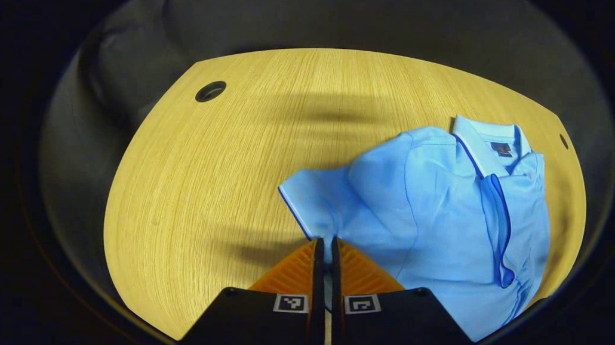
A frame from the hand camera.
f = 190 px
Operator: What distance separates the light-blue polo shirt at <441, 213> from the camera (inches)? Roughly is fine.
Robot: About 6 inches
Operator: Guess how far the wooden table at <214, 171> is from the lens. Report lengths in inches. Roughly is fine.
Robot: About 8 inches
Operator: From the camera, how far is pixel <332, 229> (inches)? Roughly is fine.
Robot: About 6 inches
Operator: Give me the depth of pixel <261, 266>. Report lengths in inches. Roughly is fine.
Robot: About 6 inches
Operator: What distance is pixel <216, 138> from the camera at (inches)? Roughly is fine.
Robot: About 8 inches
